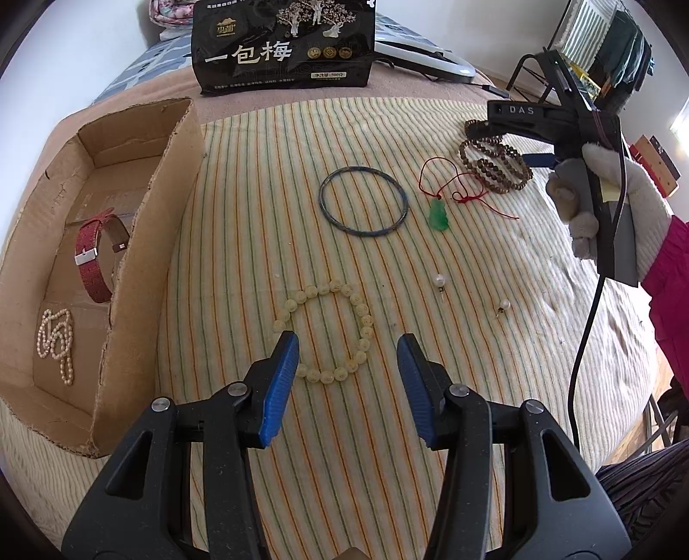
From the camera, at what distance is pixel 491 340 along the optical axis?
16.4 cm

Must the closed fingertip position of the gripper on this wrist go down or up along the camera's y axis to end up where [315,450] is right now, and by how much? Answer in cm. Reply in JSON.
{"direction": "down", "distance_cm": 6.6}

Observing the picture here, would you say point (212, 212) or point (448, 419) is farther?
point (212, 212)

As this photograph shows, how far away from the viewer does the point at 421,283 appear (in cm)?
17.7

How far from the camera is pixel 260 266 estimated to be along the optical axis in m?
0.168

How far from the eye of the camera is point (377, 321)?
0.530 ft

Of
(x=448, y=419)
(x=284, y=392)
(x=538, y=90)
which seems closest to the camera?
(x=448, y=419)

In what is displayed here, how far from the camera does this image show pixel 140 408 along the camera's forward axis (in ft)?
0.325

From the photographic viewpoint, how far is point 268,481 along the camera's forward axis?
11.2cm

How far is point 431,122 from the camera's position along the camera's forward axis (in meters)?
0.273

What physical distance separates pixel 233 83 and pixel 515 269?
388 millimetres

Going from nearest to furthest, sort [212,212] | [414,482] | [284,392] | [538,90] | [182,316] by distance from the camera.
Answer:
[284,392] → [414,482] → [182,316] → [212,212] → [538,90]

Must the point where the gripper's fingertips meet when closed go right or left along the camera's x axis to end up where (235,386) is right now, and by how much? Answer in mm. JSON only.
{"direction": "left", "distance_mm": 35}

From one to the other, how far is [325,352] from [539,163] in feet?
1.069

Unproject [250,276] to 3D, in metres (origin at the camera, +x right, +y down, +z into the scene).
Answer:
(-0.061, 0.003, 0.164)

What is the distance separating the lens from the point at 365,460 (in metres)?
0.124

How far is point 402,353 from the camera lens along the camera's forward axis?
10.3cm

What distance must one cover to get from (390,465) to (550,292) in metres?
0.199

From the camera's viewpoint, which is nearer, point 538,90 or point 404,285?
point 404,285

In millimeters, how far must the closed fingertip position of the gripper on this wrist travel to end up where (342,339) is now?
25

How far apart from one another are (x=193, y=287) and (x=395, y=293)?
13.4 centimetres

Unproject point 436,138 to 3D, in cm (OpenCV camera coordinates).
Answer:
(10.0, -14.6, 25.4)

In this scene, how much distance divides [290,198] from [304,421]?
0.155 metres

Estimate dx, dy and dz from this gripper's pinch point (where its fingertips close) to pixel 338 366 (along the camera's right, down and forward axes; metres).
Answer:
(-0.004, 0.020, 0.017)

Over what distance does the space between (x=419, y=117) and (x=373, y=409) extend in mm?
307

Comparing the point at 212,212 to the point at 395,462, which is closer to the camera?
the point at 395,462

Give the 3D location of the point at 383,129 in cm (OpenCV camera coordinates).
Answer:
(4.0, -14.9, 25.0)
